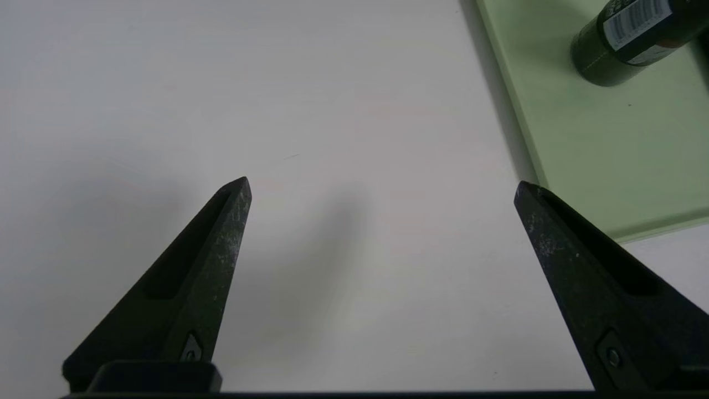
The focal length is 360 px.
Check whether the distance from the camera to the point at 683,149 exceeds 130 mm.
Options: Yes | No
Yes
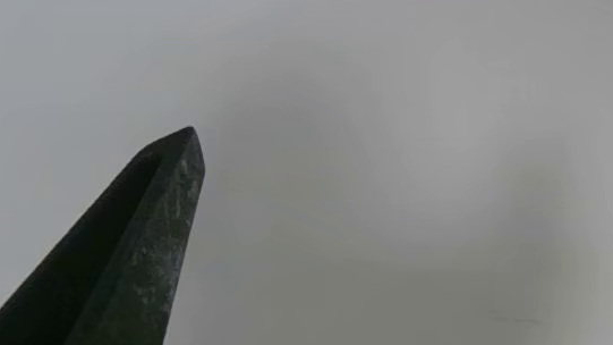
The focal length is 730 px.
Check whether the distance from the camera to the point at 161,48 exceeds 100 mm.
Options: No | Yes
Yes
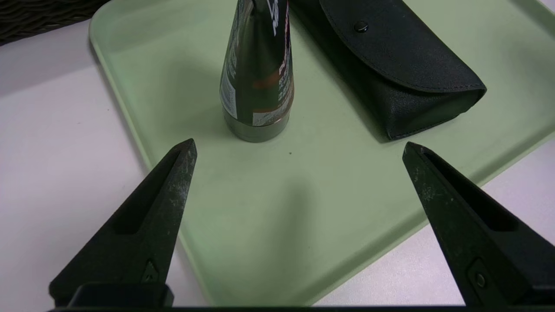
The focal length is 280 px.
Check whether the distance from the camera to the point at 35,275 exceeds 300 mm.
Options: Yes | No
No
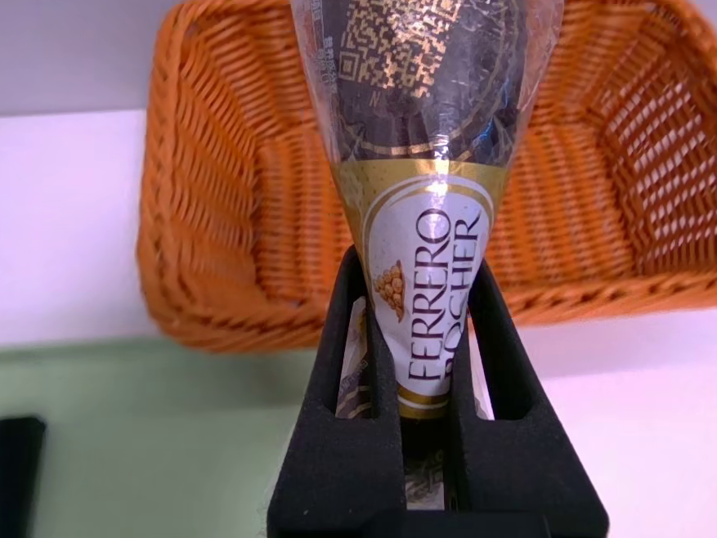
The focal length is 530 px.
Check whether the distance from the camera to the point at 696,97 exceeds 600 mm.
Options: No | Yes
No
